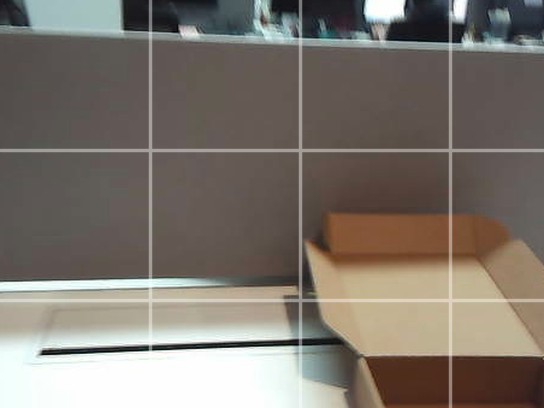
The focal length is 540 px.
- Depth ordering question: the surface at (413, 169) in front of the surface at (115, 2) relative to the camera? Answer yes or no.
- yes
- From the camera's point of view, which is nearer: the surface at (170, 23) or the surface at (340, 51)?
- the surface at (340, 51)
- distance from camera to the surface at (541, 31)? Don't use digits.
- three hundred ninety-eight centimetres
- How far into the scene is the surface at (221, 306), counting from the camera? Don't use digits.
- seventy-four centimetres
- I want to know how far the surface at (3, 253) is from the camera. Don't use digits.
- seventy centimetres
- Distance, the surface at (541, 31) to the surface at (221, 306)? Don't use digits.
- four hundred three centimetres
